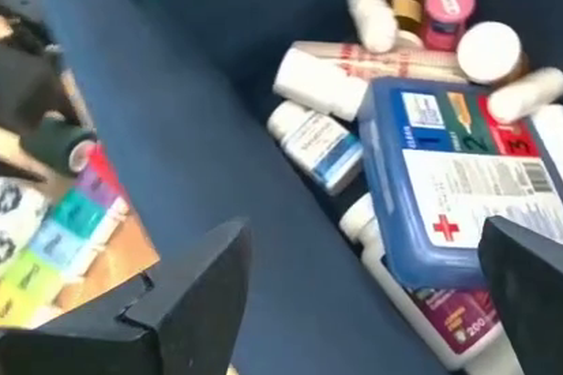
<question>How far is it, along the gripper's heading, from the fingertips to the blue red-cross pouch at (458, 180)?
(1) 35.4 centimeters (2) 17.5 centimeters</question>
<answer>2</answer>
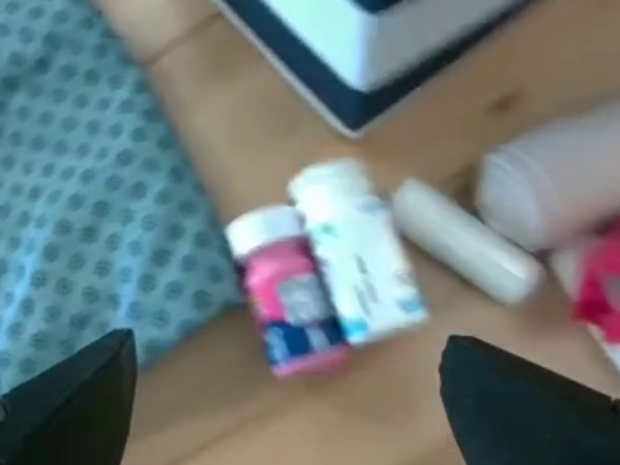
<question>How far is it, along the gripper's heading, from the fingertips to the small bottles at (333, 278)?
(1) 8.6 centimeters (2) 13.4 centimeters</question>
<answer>2</answer>
